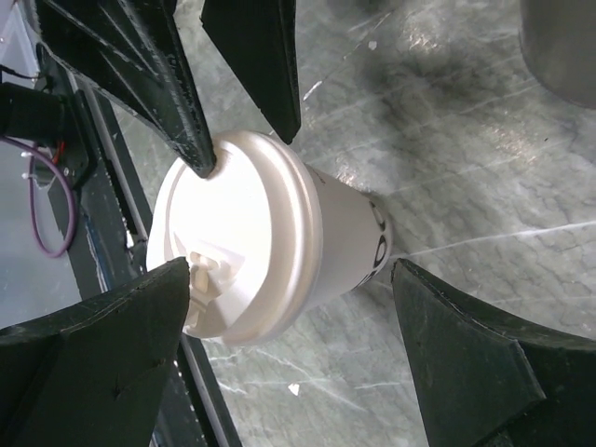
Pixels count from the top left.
How far from the camera would you say the cup at pixel column 279, row 242 is in inches?
around 4.9 inches
Pixel column 265, row 150 and pixel column 500, row 102: which of them is farther from the lens?
pixel column 500, row 102
Which is farther out, pixel column 434, row 100 or pixel column 464, row 365?
pixel column 434, row 100
Tell me the distance between the camera and pixel column 466, row 124. (in inches)
around 8.1 inches
